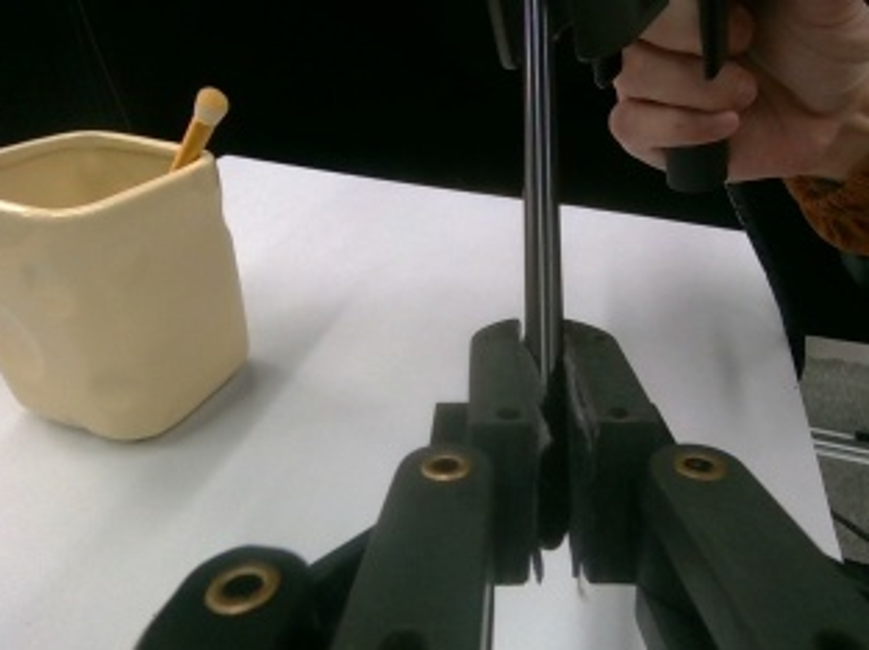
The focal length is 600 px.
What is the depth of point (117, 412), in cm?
24.7
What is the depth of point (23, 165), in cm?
25.2
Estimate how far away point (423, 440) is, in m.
0.277
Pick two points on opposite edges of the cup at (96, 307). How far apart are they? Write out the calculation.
Physical span ≈ 13.5 cm
Edges: (54, 138), (129, 437)
Span in pixels = √((129 - 54)² + (437 - 138)²) = 308 px
